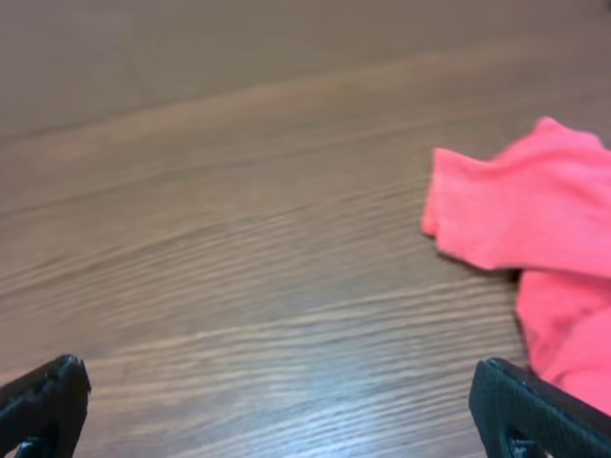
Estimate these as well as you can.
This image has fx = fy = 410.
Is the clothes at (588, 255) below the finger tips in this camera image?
no
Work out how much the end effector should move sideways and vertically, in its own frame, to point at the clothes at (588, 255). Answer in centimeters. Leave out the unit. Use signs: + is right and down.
+21.6, +6.6
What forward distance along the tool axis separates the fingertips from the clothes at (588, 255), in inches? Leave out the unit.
7.2
